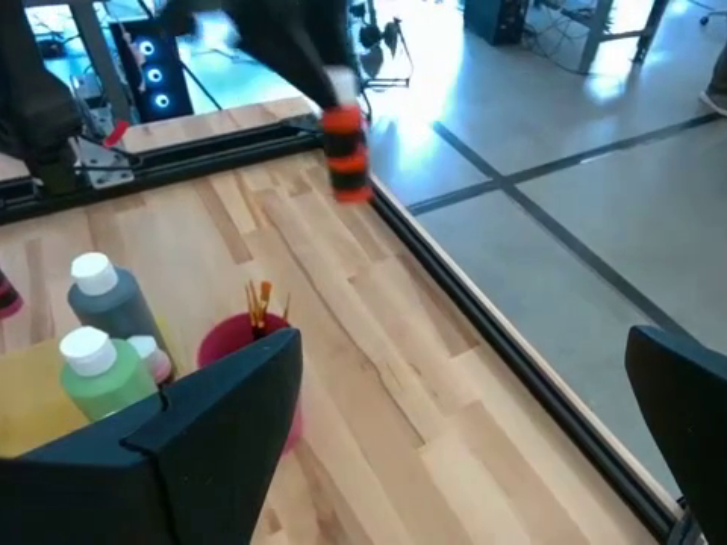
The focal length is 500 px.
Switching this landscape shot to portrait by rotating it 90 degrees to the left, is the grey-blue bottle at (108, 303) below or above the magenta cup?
below
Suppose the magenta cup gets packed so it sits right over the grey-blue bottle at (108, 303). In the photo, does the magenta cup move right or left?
left
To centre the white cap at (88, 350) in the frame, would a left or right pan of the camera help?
left
